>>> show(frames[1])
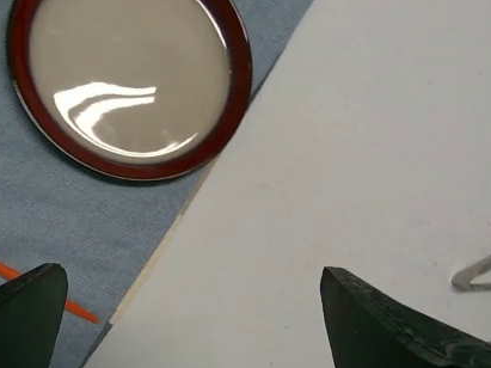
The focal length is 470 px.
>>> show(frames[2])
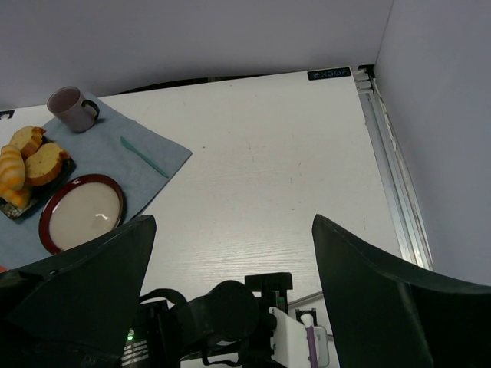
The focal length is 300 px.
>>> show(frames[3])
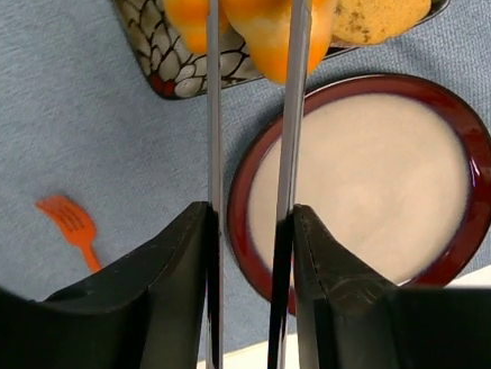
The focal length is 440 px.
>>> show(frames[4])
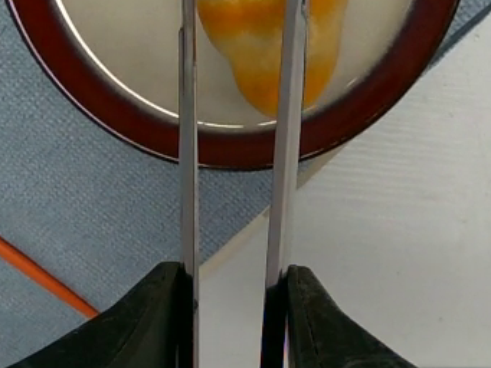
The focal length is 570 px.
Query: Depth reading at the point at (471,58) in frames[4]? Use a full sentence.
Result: The depth at the point at (471,58) in frames[4] is 274 millimetres.
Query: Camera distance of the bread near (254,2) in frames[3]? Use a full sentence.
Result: Looking through the camera, the bread near (254,2) in frames[3] is about 183 millimetres away.
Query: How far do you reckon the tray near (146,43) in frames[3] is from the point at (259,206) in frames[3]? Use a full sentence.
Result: A straight line from the tray near (146,43) in frames[3] to the point at (259,206) in frames[3] would be 135 millimetres long.
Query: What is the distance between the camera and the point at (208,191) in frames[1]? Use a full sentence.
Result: The z-distance from the camera to the point at (208,191) in frames[1] is 428 millimetres.
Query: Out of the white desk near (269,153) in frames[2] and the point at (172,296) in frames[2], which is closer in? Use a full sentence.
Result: In the comparison between the white desk near (269,153) in frames[2] and the point at (172,296) in frames[2], the closer to the camera is the point at (172,296) in frames[2].
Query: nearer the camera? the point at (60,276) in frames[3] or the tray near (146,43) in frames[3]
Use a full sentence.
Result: Of the point at (60,276) in frames[3] and the tray near (146,43) in frames[3], the one in front from the camera's view is the tray near (146,43) in frames[3].
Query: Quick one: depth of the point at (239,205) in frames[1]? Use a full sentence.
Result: The estimated depth of the point at (239,205) in frames[1] from the camera is 440 millimetres.
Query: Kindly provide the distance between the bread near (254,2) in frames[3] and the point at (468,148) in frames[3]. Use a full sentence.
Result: The actual distance between the bread near (254,2) in frames[3] and the point at (468,148) in frames[3] is close to 208 millimetres.
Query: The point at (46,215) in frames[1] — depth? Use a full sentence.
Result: The point at (46,215) in frames[1] has a depth from the camera of 358 millimetres.
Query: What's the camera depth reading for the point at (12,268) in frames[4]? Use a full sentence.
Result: The point at (12,268) in frames[4] has a depth from the camera of 319 millimetres.
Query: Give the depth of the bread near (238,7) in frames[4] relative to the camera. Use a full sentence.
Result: The bread near (238,7) in frames[4] appears at a camera distance of 193 millimetres.
